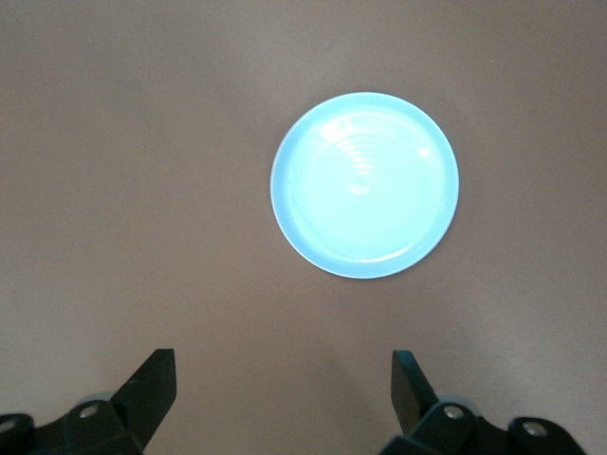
Judging by eye, the spot at column 481, row 399 is 37.3 cm from the camera.
The distance of the blue plate at column 365, row 185 from the spot at column 267, row 339 is about 20.1 cm.
Checking the spot at column 28, row 222 against the spot at column 405, row 111, the farther from the camera turns out to be the spot at column 28, row 222.
Measured from the camera, the spot at column 35, row 160 is 45.2 cm away.
